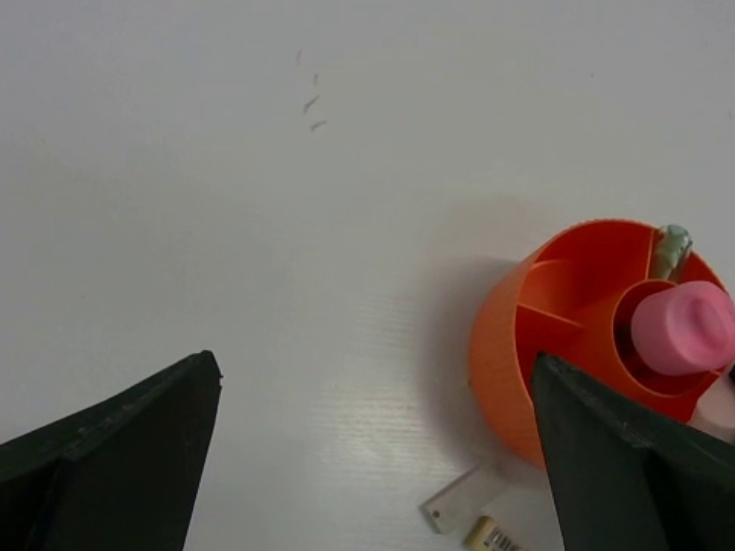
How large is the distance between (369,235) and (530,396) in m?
0.153

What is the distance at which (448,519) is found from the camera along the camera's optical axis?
35.5 centimetres

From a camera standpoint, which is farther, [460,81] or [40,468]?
[460,81]

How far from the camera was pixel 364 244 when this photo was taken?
407 millimetres

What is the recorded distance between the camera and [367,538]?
352 millimetres

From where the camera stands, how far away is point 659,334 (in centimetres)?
27.0

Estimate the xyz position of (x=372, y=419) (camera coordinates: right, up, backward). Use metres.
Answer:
(0.003, -0.090, -0.373)

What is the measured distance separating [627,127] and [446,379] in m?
0.265

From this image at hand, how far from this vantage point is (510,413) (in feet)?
1.061

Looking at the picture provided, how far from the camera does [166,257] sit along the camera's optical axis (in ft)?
1.245

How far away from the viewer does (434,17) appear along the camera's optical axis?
0.473 m

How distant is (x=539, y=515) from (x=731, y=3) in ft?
1.645

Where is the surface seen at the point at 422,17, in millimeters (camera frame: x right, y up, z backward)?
(43, 203, -471)

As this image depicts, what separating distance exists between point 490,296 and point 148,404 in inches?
11.11

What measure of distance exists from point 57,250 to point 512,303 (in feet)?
0.891

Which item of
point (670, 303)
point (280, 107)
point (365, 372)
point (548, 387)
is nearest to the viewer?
point (548, 387)

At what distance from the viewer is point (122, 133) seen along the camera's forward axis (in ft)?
1.306

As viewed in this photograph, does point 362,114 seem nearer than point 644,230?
No

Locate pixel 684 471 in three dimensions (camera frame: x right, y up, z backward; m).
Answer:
(0.040, -0.024, -0.071)

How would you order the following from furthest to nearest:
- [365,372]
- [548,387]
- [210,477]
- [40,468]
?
[365,372]
[210,477]
[548,387]
[40,468]

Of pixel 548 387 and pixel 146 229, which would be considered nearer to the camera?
pixel 548 387

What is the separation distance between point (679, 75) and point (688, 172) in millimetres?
94

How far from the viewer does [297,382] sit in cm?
37.2
